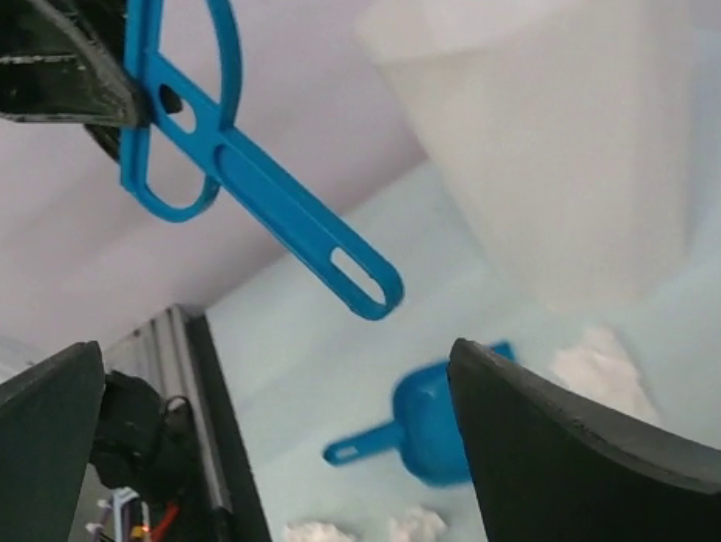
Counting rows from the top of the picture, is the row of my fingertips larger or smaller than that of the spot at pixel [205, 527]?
Smaller.
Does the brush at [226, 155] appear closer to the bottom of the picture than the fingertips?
No.
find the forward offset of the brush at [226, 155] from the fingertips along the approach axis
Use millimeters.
76 millimeters.
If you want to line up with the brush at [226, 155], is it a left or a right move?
Left.
